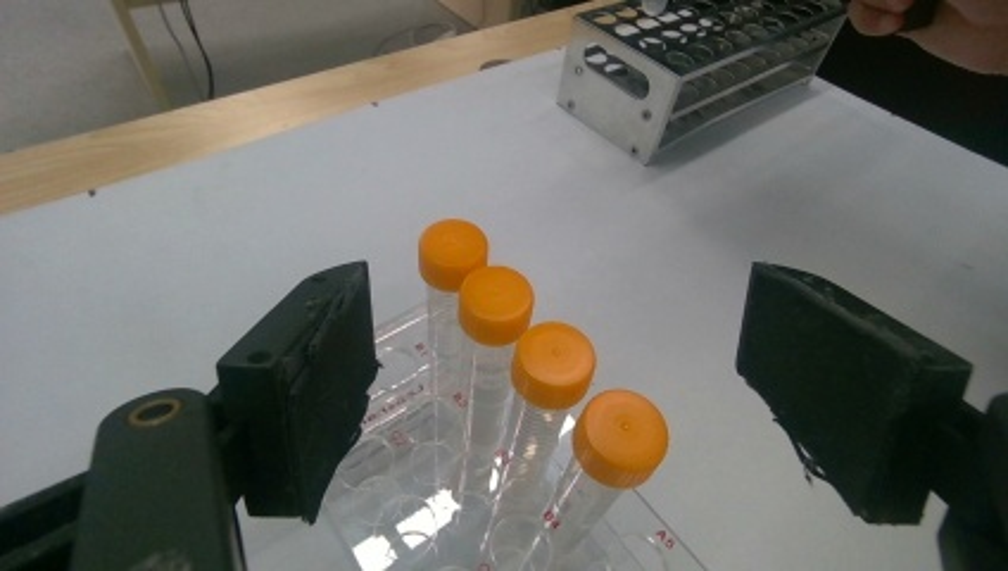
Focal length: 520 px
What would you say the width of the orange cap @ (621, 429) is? Maybe 2.0 centimetres.
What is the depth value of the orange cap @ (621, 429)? The camera is 11.8 centimetres from the orange cap @ (621, 429).
